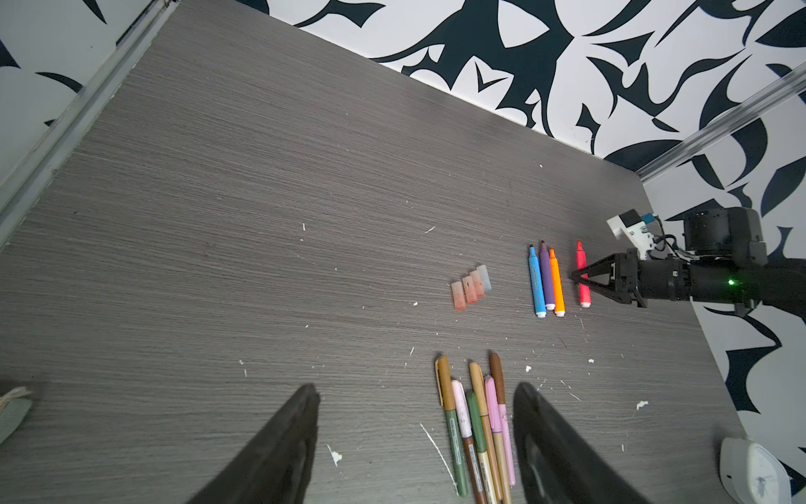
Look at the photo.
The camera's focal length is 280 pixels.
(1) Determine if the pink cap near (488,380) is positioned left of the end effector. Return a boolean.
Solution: false
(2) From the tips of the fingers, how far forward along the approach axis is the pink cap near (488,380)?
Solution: In the pointing direction, the distance still to close between the jaws and the pink cap near (488,380) is 19cm.
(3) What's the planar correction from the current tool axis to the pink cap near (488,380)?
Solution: Aligning the claw with the pink cap near (488,380) in the gripper's frame takes 10cm to the right and 23cm down.
